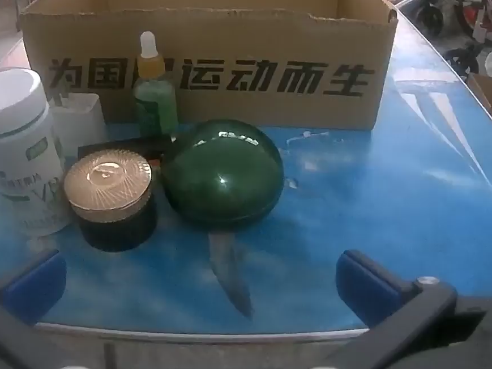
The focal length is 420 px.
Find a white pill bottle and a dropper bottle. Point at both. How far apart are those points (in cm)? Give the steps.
White pill bottle: pixel (5, 105), depth ≈ 22.5 cm
Dropper bottle: pixel (153, 90), depth ≈ 32.8 cm
Offset in the image plane ≈ 7.9 cm
Depth offset = 32.8 - 22.5 = 10.3 cm
Straight-line distance = √(offset in the image plane² + depth offset²) = √(7.9² + 10.3²) = 13.0 cm
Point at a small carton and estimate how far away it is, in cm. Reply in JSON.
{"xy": [264, 36], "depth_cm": 31.3}
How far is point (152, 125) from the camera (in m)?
0.343
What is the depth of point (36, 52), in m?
0.350
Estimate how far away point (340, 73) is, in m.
0.327
